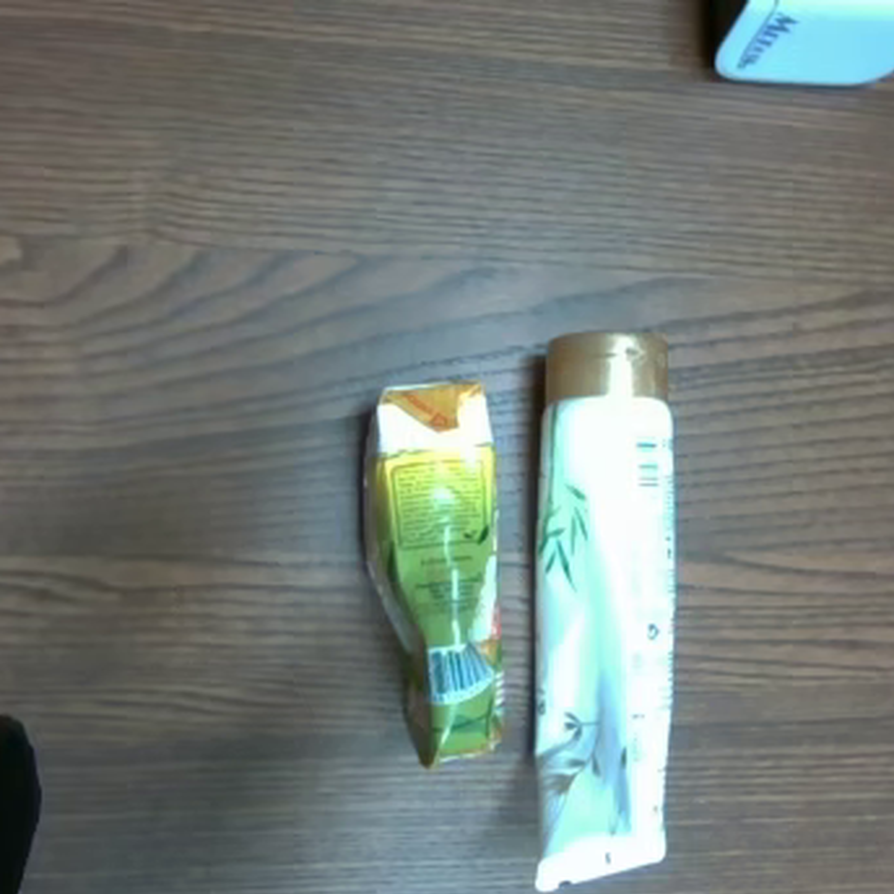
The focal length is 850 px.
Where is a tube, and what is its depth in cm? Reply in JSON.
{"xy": [606, 424], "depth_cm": 30.9}
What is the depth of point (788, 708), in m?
0.37
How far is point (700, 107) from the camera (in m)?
0.38
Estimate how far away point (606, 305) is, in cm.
36.3
